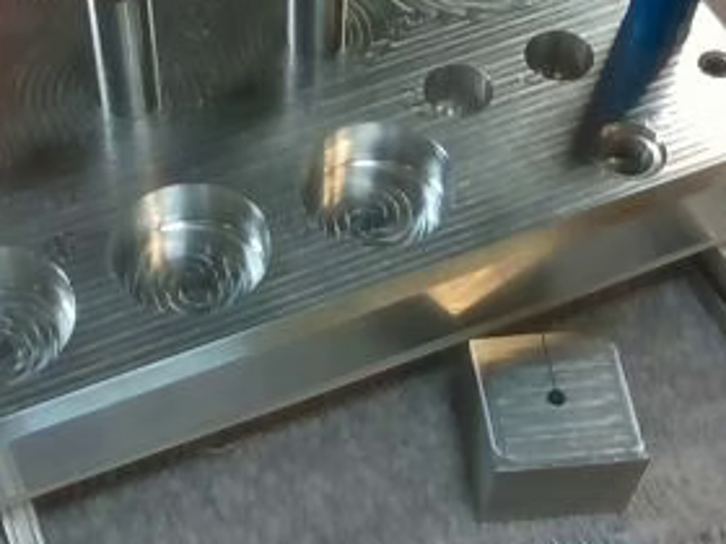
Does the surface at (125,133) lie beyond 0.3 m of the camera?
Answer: yes
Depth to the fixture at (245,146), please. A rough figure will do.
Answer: about 0.41 m
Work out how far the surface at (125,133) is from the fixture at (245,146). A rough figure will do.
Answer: about 0.03 m
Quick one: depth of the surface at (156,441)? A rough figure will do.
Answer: about 0.39 m
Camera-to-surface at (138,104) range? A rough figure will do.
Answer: about 0.41 m
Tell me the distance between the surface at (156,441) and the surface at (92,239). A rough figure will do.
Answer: about 0.05 m
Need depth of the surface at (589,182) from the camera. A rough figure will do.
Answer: about 0.41 m
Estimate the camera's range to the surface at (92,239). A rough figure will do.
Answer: about 0.39 m
